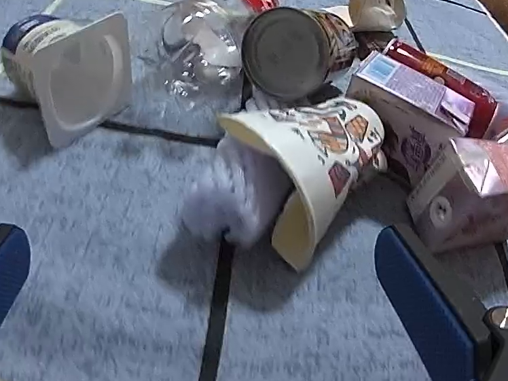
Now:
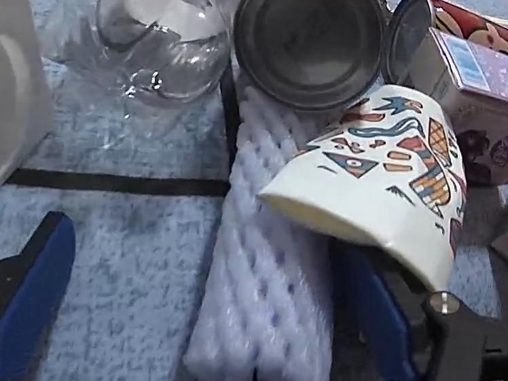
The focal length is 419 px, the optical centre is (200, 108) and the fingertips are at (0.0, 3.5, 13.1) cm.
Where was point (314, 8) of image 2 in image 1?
[289, 36]
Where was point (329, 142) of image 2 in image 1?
[277, 110]
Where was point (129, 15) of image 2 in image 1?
[180, 34]
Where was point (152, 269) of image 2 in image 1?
[175, 179]
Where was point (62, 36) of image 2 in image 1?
[143, 44]
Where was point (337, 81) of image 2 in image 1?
[301, 82]
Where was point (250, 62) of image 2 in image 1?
[251, 68]
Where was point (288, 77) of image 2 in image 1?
[272, 78]
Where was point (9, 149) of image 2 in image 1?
[104, 106]
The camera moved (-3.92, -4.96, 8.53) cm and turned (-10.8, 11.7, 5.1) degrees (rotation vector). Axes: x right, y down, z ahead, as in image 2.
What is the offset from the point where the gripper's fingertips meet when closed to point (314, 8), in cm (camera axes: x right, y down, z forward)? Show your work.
Same point in image 1: (289, 36)
Lens distortion: small
Without the rotation = (289, 36) rotated by (10.8, -11.7, -5.1) degrees = (194, -51)
Disparity in x = 194 - 314 = -120 px
Pixels from centre = 194 - 200 = -6 px
Depth = (focal length * move right - pixels from centre * move ahead) / disparity = (419 * (-3.92) - (-6) * 8.53) / (-120) = (-1642.48 - (-51.18)) / (-120) = -1591.3 / (-120) = 13.3 cm
Right of the camera: about 3.8 cm
Down from the camera: about -3.3 cm
From the fingertips = (right, down, depth) - fingertips = (3.8, -3.3, 13.3) - (0.0, 3.5, 13.1) = (3.8, -6.8, 0.2) cm
If I closed now, would that point be between the fingertips? no
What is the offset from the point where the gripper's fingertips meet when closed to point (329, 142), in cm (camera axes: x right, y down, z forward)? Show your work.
Same point in image 1: (277, 110)
Lens distortion: small
Without the rotation = (277, 110) rotated by (10.8, -11.7, -5.1) degrees = (187, 27)
Disparity in x = 187 - 329 = -142 px
Pixels from centre = 187 - 200 = -13 px
Depth = (focal length * move right - pixels from centre * move ahead) / disparity = (419 * (-3.92) - (-13) * 8.53) / (-142) = (-1642.48 - (-110.89)) / (-142) = -1531.59 / (-142) = 10.8 cm
Right of the camera = (x - centre x) * depth / focal length = (329 - 200) * 10.8 / 419 = 3.3 cm
Down from the camera = (y - centre y) * depth / focal length = (142 - 108) * 10.8 / 419 = 0.9 cm
From the fingertips = (right, down, depth) - fingertips = (3.3, 0.9, 10.8) - (0.0, 3.5, 13.1) = (3.3, -2.6, -2.3) cm
If I closed now, would that point be between the fingertips? no
